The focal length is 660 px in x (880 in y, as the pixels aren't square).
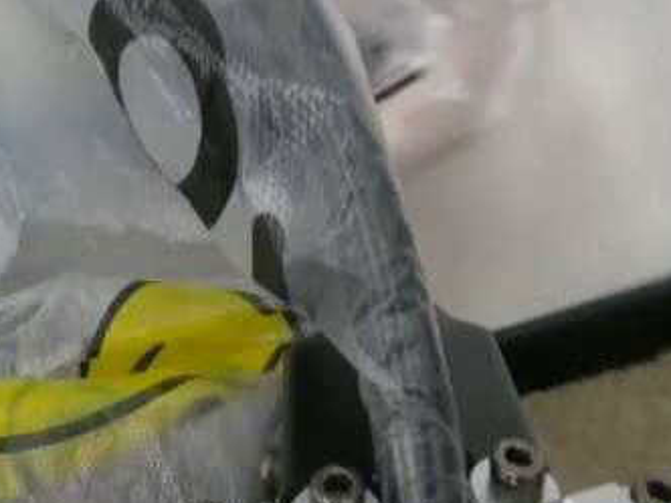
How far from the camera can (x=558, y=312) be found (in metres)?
0.448

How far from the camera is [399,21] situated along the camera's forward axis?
1.061 feet

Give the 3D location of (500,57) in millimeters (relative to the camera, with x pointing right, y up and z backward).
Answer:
(77, 68, -320)

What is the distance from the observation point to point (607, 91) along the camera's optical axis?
15.22 inches

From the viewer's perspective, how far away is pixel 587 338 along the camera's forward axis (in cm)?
44.7

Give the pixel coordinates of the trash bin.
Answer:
[391,429]

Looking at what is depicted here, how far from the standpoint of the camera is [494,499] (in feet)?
0.294

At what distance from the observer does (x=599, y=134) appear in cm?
39.7

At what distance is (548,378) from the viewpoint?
1.519 ft

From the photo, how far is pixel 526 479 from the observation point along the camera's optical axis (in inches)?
3.51
